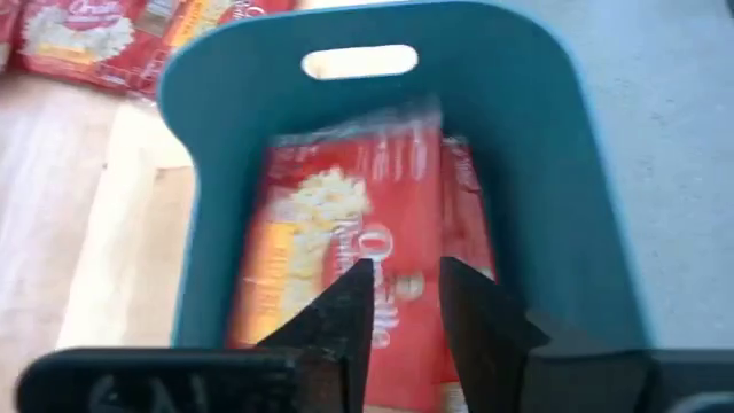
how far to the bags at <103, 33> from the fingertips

375 millimeters

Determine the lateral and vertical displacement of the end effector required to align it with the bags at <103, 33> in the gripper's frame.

249 millimeters to the left, then 87 millimeters up

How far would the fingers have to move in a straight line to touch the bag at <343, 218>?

84 millimeters

